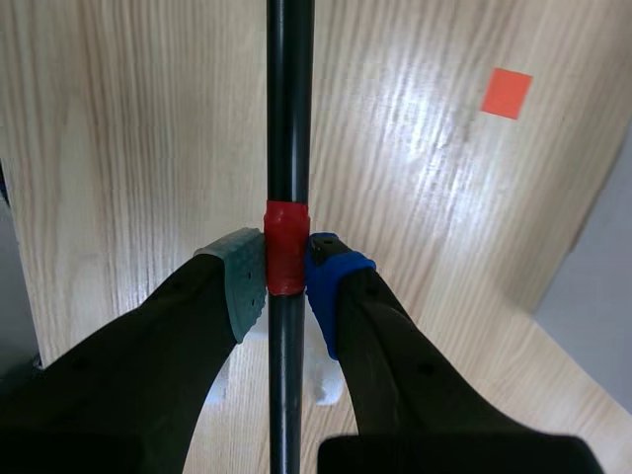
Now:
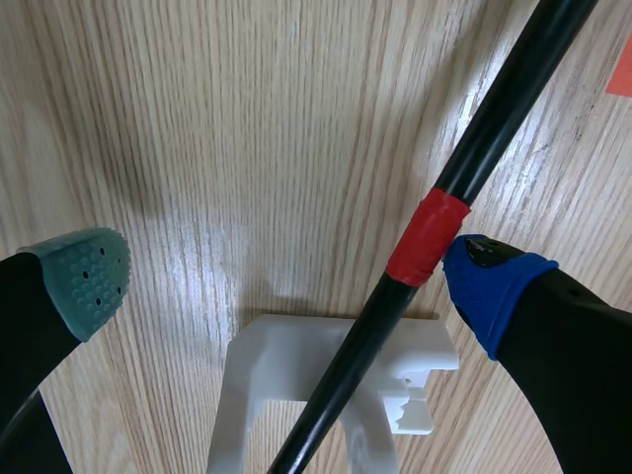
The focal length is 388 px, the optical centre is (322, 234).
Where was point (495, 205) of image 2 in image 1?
[413, 187]
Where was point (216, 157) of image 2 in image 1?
[213, 144]
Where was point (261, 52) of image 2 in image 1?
[250, 71]
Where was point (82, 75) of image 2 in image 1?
[117, 78]
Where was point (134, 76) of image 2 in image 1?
[157, 81]
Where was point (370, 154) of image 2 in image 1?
[325, 146]
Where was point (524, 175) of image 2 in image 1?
[431, 165]
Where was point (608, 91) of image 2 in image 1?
[482, 110]
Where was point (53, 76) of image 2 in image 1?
[95, 78]
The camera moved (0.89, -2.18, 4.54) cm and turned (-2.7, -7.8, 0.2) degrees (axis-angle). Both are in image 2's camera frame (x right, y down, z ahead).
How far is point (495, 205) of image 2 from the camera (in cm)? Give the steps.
Match in image 1: (413, 187)
Lens distortion: small
Corrected for the turn = (413, 187) rotated by (2.7, 7.8, -0.2) degrees = (472, 165)
Disparity in y = 165 − 205 = -40 px
Pixels from centre = 165 − 234 = -69 px
Depth = (focal length × move down − pixels from centre × move ahead) / disparity = (388 × (-2.18) − (-69) × 4.54) / (-40) = (-845.84 − (-313.26)) / (-40) = -532.58 / (-40) = 13.3 cm
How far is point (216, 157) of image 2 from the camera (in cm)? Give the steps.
Match in image 1: (213, 144)
Lens distortion: small
Corrected for the turn = (213, 144) rotated by (2.7, 7.8, -0.2) degrees = (267, 128)
Disparity in x = 267 − 216 = 51 px
Pixels from centre = 267 − 322 = -55 px
Depth = (focal length × move right − pixels from centre × move ahead) / disparity = (388 × 0.89 − (-55) × 4.54) / 51 = (345.32 − (-249.7)) / 51 = 595.02 / 51 = 11.7 cm
